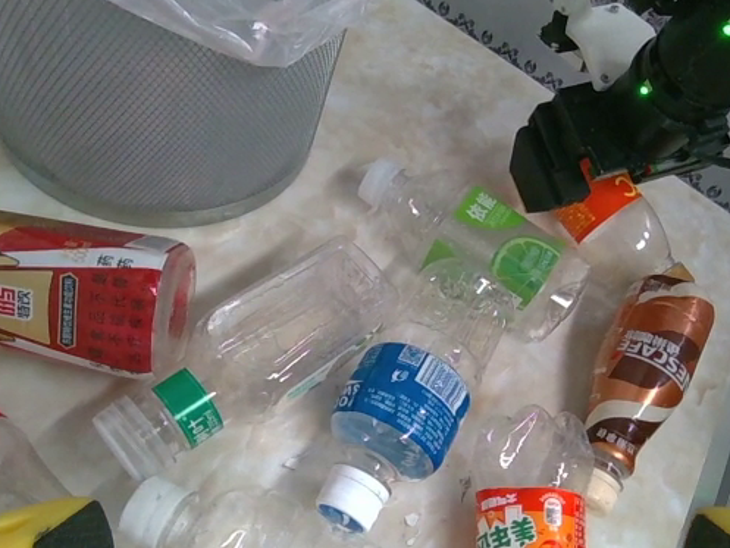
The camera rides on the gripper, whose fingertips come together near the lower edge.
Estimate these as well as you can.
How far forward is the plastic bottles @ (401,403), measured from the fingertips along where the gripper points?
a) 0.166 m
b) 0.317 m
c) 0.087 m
a) 0.166 m
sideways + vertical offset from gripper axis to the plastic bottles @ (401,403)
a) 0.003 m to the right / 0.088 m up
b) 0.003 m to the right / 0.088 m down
b) 0.003 m to the right / 0.088 m down
